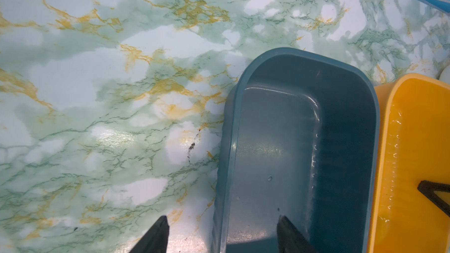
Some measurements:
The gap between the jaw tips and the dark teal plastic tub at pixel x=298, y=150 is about 16.3 centimeters.
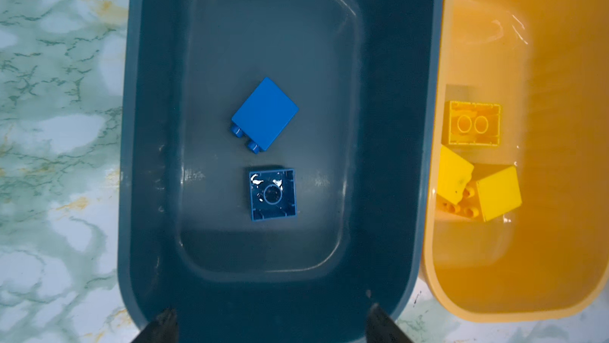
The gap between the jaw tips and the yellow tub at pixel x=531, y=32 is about 32.2 centimeters.
